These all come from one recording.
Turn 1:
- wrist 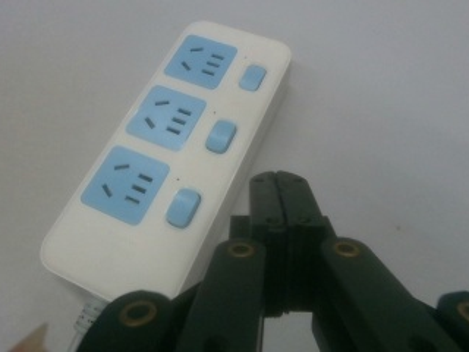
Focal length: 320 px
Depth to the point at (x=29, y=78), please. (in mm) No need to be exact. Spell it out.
two hundred twenty-eight millimetres
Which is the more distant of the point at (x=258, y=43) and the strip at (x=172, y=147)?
the point at (x=258, y=43)
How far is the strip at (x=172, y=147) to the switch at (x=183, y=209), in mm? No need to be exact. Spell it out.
thirty-five millimetres
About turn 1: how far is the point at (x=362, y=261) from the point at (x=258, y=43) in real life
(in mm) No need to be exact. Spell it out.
one hundred sixty millimetres
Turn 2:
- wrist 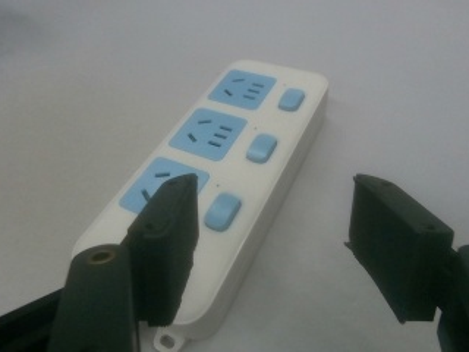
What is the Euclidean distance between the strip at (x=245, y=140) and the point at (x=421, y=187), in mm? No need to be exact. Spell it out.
one hundred three millimetres
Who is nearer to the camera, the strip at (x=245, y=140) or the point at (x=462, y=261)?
the point at (x=462, y=261)
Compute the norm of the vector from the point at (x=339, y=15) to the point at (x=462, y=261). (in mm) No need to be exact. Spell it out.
two hundred ninety-five millimetres
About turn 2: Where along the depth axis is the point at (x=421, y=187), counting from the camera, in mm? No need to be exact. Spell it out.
one hundred seventy-five millimetres
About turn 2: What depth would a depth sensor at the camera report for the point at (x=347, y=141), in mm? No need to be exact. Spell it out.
two hundred two millimetres
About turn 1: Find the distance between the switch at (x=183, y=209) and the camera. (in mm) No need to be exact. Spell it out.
one hundred fifty millimetres
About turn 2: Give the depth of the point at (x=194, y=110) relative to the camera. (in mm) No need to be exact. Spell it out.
one hundred ninety-three millimetres
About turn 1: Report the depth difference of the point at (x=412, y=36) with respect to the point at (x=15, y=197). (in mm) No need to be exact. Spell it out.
thirty millimetres
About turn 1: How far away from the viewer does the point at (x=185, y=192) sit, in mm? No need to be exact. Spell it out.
one hundred fifty-four millimetres
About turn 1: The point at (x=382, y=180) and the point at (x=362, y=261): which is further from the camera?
the point at (x=382, y=180)
